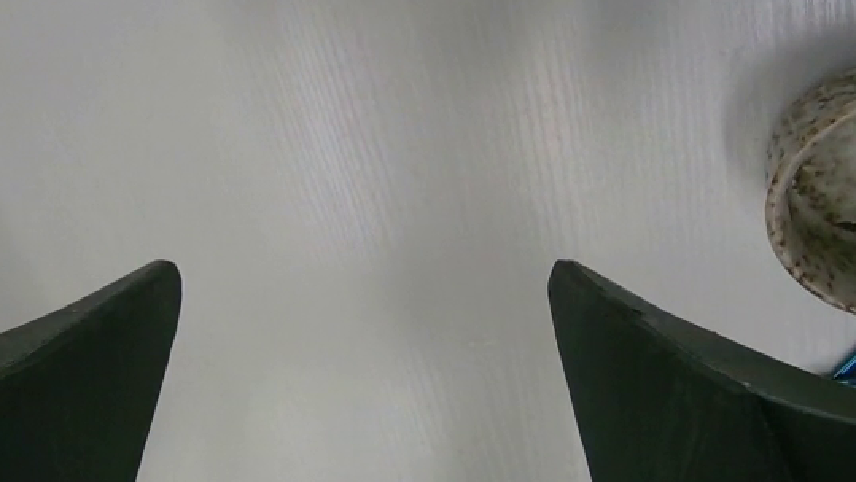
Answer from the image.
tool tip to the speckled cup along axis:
4cm
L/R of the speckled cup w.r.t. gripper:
Right
